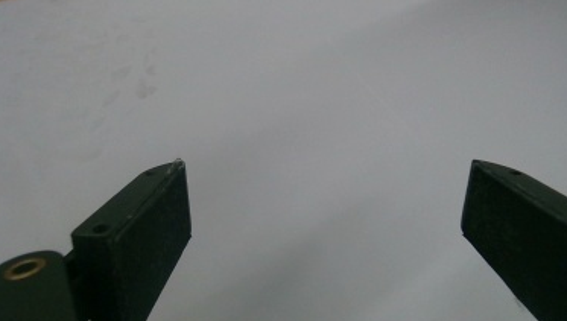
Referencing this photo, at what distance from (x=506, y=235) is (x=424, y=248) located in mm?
75

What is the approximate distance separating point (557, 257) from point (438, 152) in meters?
0.12

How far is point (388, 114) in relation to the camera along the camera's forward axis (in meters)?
0.20

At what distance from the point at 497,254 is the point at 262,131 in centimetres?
13.9

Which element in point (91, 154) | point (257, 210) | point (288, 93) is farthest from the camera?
point (288, 93)

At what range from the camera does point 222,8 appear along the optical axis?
283mm

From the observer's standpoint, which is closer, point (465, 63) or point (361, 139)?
point (361, 139)

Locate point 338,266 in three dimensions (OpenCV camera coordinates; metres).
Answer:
(0.025, 0.048, 0.148)

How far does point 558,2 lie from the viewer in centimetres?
27.6

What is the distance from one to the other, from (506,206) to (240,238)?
112mm

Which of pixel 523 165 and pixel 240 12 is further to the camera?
pixel 240 12

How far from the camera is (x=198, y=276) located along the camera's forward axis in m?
0.15

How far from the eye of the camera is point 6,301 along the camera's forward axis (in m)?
0.06

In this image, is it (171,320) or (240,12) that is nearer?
(171,320)

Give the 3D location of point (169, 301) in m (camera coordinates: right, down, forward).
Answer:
(-0.048, 0.060, 0.141)

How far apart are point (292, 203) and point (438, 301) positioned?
0.08 meters

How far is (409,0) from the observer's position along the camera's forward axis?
11.12 inches

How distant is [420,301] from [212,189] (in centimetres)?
11.1

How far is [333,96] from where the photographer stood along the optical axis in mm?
214

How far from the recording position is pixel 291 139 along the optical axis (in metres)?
0.19

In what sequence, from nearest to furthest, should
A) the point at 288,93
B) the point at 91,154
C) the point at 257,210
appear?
the point at 257,210
the point at 91,154
the point at 288,93

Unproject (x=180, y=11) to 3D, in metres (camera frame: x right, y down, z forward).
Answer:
(-0.088, -0.127, 0.281)

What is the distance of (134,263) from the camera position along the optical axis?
70 mm
